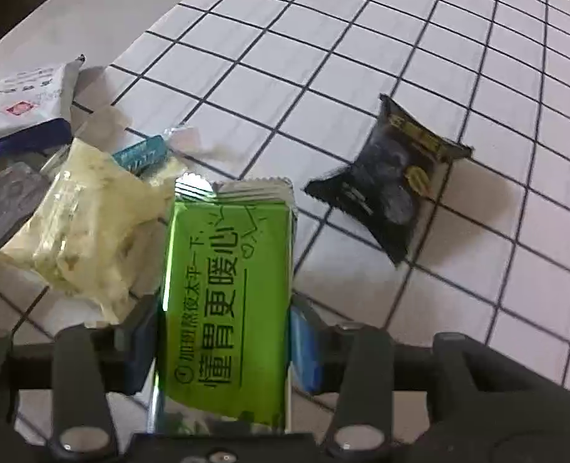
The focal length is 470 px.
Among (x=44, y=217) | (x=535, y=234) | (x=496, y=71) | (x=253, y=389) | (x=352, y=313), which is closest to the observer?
(x=253, y=389)

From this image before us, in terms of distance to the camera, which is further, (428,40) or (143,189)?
(428,40)

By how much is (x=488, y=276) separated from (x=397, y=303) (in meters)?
0.051

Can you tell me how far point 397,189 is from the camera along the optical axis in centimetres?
20.4

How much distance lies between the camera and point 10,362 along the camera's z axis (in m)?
0.075

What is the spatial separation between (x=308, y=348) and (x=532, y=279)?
16.0cm

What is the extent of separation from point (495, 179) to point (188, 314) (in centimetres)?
19.0

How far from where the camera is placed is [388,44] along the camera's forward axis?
0.291 m

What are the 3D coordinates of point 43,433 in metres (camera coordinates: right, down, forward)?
(-0.099, 0.089, 0.166)

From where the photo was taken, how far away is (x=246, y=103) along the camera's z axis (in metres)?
0.259

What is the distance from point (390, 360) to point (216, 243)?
0.234 feet

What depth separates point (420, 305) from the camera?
204mm

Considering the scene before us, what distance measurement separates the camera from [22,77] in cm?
24.6

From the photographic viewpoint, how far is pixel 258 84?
267 mm

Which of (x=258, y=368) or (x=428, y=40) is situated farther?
(x=428, y=40)

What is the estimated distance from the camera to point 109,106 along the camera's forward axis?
0.257 m

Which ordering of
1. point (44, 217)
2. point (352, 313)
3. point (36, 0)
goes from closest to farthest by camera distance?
1. point (44, 217)
2. point (352, 313)
3. point (36, 0)

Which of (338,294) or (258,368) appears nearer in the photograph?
(258,368)

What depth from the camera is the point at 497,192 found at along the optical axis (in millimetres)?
236

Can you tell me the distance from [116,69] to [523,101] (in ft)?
0.880

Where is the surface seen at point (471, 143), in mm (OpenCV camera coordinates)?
(109, -49, 252)

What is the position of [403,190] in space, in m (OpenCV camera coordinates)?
(0.054, -0.018, 0.204)

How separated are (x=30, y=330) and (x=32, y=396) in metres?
0.033
